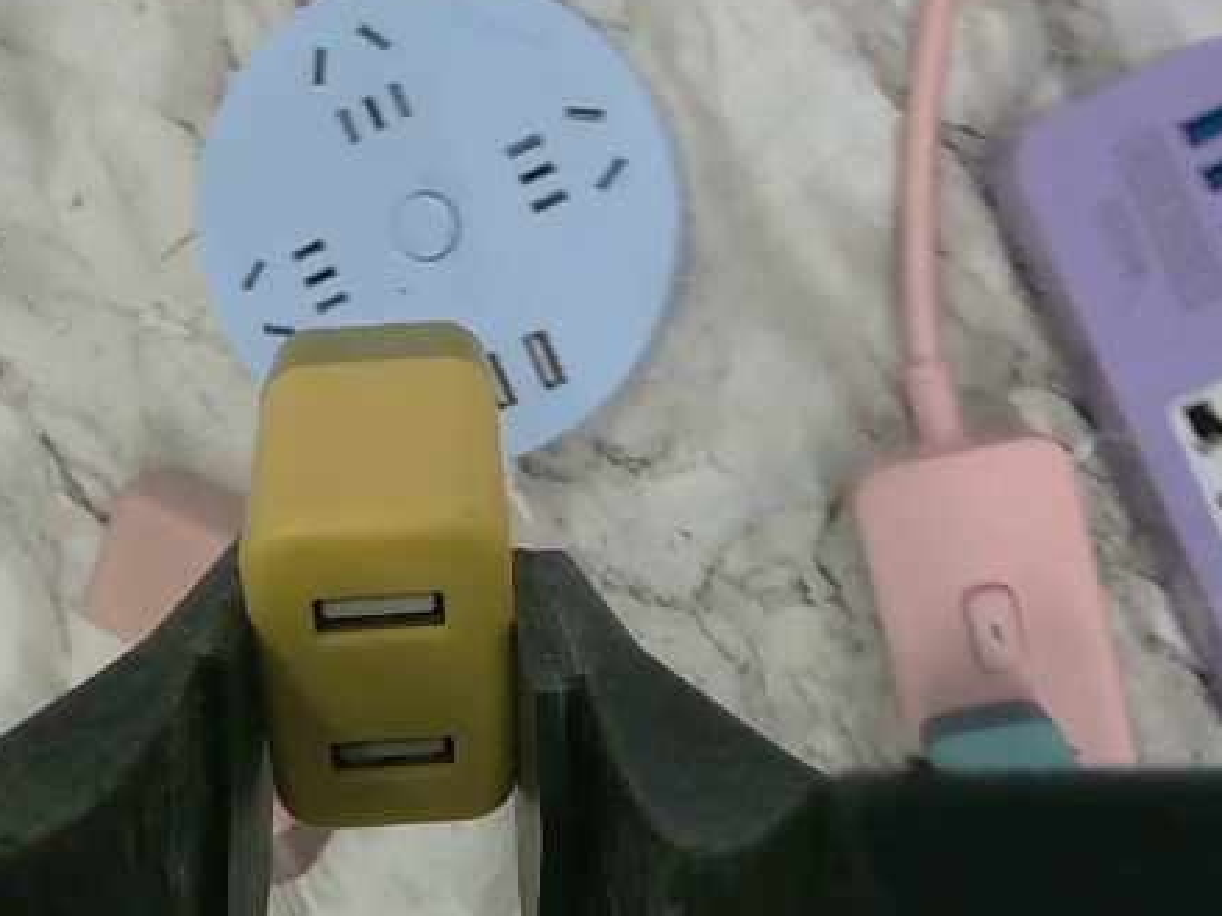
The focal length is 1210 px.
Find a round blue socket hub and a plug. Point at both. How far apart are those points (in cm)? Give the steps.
Round blue socket hub: pixel (438, 182), depth ≈ 25.9 cm
Plug: pixel (374, 552), depth ≈ 10.8 cm
Gap in the image plane ≈ 6.2 cm
Depth gap = 25.9 − 10.8 = 15.1 cm
Straight-line distance = √(gap in the image plane² + depth gap²) = √(6.2² + 15.1²) = 16.3 cm
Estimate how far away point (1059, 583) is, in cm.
24.7
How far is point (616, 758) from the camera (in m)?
0.080
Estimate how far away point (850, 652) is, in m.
0.287
